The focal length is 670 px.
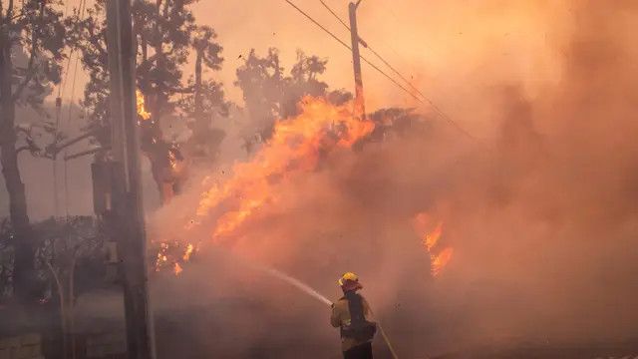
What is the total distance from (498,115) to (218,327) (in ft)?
39.6

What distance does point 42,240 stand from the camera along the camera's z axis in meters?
27.8

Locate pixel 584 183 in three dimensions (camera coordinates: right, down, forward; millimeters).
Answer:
(7999, 135, 20172)

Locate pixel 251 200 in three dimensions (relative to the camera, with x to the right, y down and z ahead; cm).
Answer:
(-189, 60, 1884)

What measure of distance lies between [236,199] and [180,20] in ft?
51.2

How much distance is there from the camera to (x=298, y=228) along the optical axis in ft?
61.3

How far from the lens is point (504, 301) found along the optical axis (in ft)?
55.1

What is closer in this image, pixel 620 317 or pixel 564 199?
pixel 620 317

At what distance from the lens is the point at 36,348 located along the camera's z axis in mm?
10547

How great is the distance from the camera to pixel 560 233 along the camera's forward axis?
69.4 feet

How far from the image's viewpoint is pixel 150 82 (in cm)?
3042

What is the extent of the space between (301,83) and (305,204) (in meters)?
32.0

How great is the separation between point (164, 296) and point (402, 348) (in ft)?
25.1

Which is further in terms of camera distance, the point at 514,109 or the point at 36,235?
the point at 36,235

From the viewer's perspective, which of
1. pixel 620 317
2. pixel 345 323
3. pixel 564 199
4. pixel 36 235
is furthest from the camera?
pixel 36 235

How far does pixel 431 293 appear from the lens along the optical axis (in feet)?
62.3

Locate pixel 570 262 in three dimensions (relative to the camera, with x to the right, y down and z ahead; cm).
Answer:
(763, 252, 2031)

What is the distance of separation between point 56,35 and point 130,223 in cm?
2060

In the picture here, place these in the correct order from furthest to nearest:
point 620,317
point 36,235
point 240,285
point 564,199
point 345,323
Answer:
point 36,235 → point 564,199 → point 240,285 → point 620,317 → point 345,323

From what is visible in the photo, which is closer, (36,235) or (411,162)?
(411,162)

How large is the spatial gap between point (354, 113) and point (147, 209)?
32.0 m

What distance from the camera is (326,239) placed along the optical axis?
61.8 feet

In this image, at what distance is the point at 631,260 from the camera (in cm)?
1975
